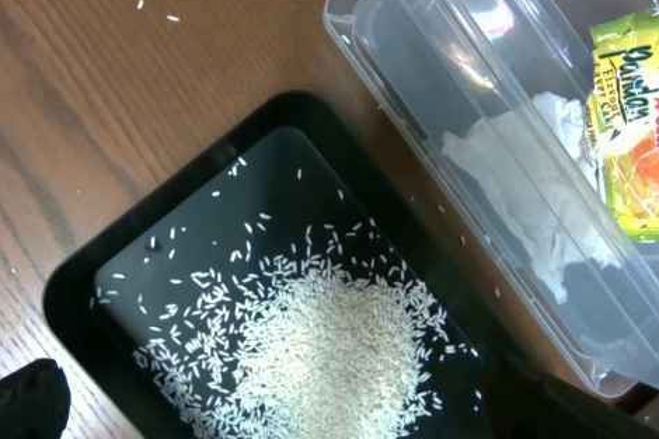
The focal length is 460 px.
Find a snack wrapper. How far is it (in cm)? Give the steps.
Pixel: (647, 107)
Endpoints: (637, 14), (654, 239)
Apparent span = √((654 − 637)² + (239 − 14)²) = 226 px
True span ≈ 13.0 cm
Distance = focal length × true span ÷ apparent span = 460 × 13.0 ÷ 226 = 26.5 cm
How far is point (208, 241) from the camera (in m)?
0.276
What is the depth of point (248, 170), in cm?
28.1
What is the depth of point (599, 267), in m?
0.228
